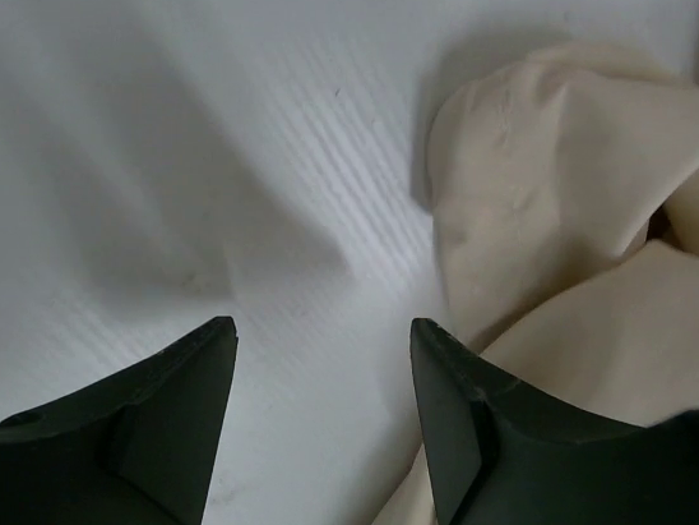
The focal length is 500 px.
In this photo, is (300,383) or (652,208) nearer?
(652,208)

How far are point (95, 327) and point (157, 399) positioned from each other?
73 mm

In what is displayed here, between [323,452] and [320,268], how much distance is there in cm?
8.0

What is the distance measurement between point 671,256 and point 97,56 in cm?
17.8

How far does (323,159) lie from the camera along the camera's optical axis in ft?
0.495

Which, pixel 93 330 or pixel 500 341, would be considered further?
pixel 500 341

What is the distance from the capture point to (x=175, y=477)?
0.313ft

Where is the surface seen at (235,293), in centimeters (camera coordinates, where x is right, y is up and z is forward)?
(-3.6, -1.0, 15.7)

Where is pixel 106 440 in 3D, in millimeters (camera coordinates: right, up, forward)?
(-33, -24, 68)

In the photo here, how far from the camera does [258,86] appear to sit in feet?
0.449

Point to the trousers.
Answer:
(550, 190)

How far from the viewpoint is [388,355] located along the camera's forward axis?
0.617ft

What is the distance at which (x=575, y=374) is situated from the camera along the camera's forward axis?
15.9 centimetres

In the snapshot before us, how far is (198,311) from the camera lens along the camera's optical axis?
15.5 cm

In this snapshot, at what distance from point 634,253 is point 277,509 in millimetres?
165

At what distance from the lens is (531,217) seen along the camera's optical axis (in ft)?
0.598

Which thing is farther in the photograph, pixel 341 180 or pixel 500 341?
pixel 500 341

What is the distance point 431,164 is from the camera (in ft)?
0.537
